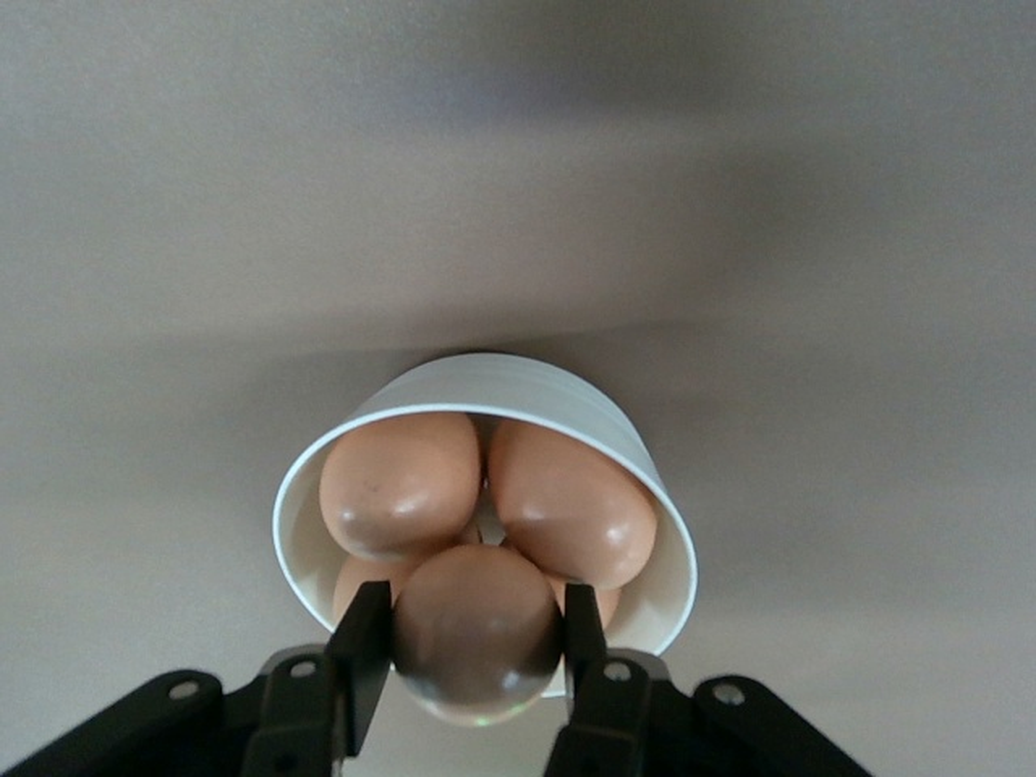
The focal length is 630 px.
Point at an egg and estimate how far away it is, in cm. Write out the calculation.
Pixel: (478, 630)
Edge pixels: (476, 546), (476, 721)
Size in the image = 721 - 546 = 175 px
Physical size ≈ 3.8 cm
Distance = focal length * physical size / size in the image = 630 * 3.8 / 175 = 13.7 cm
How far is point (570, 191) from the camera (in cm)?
16.0
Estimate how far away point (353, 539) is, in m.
0.160
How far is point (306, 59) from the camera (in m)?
0.149
